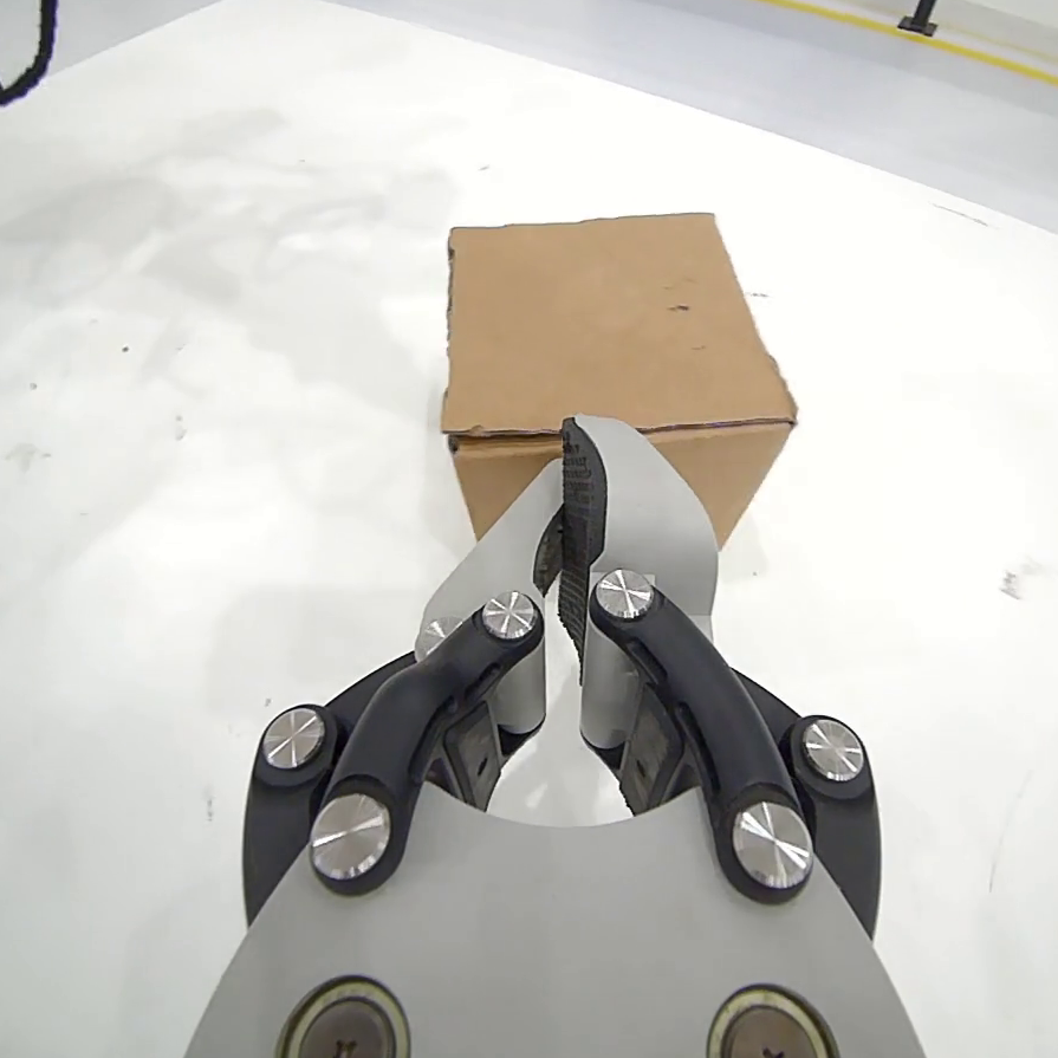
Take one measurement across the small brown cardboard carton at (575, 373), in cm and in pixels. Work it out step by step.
Actual size ≈ 8.1 cm
Edge pixels: (449, 369), (786, 381)
Apparent size = sqrt((786 - 449)^2 + (381 - 369)^2) = 337 px
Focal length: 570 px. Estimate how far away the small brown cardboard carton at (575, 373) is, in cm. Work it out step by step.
Depth = focal length * actual size / apparent size = 570 * 8.1 / 337 = 13.7 cm
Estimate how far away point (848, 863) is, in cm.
6.2
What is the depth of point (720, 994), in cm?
4.8
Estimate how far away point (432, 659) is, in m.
0.078
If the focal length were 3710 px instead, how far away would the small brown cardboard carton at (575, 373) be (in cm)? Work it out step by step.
Depth = focal length * actual size / apparent size = 3710 * 8.1 / 337 = 89.2 cm
